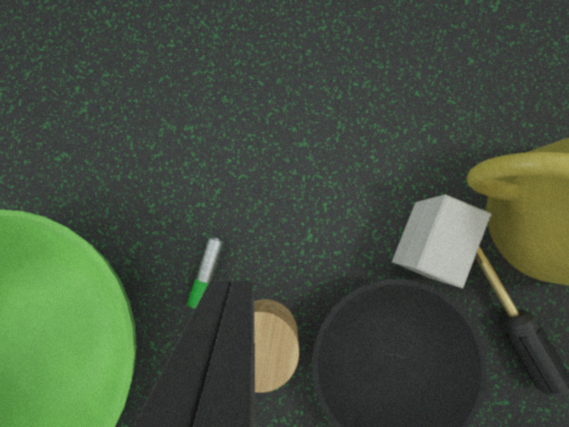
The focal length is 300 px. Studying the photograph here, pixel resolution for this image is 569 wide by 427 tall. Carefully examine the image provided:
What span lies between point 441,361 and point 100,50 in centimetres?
30.7

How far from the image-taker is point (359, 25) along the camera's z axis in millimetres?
207

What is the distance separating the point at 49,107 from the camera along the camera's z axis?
0.681 feet

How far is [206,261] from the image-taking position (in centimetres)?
18.7

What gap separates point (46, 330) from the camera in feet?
0.63

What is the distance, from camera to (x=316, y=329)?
193mm

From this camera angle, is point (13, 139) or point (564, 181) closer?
point (564, 181)

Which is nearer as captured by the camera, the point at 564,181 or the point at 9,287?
the point at 564,181

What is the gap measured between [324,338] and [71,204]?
0.618 ft

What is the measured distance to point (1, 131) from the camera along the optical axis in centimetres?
20.7

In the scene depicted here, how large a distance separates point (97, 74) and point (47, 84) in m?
0.04

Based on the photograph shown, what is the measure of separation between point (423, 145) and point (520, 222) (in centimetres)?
7.2

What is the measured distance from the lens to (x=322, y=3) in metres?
0.21

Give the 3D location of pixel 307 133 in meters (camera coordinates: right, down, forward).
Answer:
(0.015, -0.054, 0.202)

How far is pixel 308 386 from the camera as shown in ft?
0.62

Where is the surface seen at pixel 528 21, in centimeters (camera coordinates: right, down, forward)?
(16.8, -13.2, 20.5)
